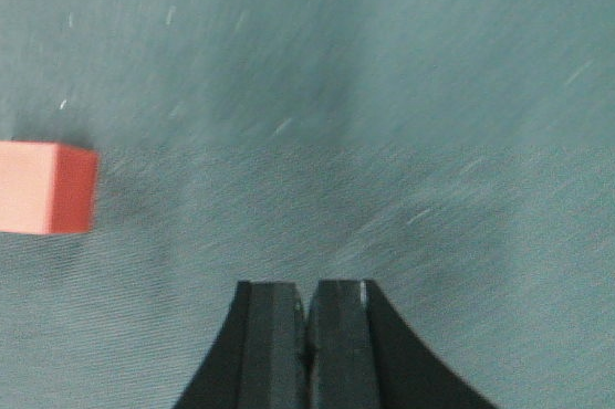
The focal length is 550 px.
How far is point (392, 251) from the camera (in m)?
0.228
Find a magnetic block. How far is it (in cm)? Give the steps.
Position in the image: (27, 186)
Endpoints: (26, 232), (34, 142)
Apparent size = √((34 - 26)² + (232 - 142)²) = 90 px
Physical size ≈ 3.5 cm
Depth = focal length · physical size / apparent size = 550 · 3.5 / 90 = 21.4 cm
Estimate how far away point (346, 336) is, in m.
0.096
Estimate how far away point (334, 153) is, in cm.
23.5
